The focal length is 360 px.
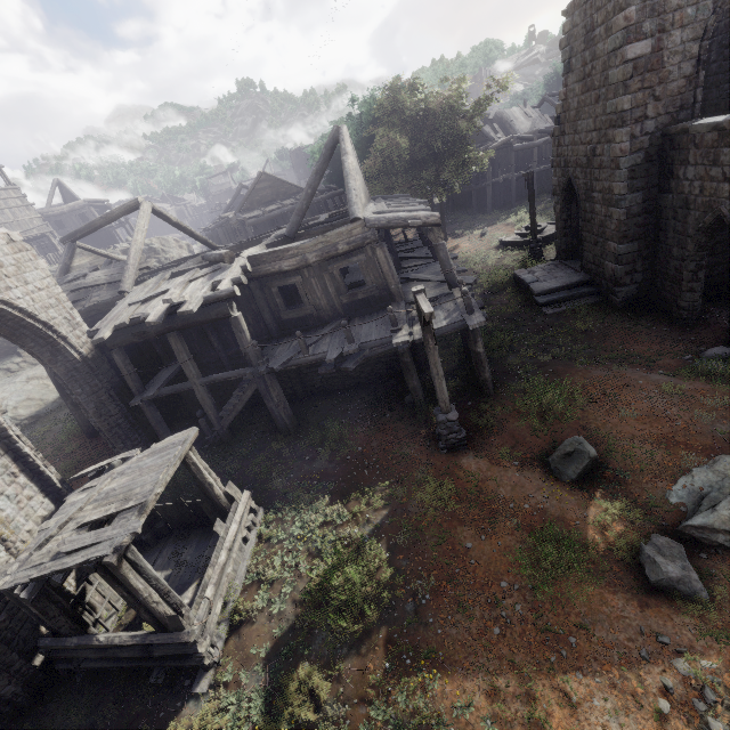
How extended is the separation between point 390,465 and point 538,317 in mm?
9869

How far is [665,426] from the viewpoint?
9.14m

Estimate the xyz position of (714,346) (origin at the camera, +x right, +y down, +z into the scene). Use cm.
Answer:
(1104, -59, 1153)

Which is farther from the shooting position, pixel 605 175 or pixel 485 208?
pixel 485 208

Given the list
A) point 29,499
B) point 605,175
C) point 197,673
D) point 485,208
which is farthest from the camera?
point 485,208

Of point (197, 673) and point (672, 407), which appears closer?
point (197, 673)

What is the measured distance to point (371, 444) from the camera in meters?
11.5

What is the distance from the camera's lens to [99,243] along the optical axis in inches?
1647

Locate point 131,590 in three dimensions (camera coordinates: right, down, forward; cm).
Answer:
(-394, 381, 617)

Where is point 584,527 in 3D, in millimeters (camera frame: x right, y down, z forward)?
(4617, 3418, 7676)

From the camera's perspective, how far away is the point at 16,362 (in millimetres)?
23125

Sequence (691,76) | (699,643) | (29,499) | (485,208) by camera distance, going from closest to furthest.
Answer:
(699,643) → (29,499) → (691,76) → (485,208)

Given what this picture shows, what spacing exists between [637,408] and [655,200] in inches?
308

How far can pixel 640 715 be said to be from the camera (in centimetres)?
517

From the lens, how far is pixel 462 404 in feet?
39.4

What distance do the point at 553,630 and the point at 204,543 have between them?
8.27 meters

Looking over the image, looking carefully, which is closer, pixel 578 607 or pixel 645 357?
pixel 578 607

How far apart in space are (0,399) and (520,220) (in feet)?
119

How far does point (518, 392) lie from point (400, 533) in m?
5.94

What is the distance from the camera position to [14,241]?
1131 centimetres

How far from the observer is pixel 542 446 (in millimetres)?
9805

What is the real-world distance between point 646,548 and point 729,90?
700 inches

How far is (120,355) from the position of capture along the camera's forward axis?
1235 centimetres
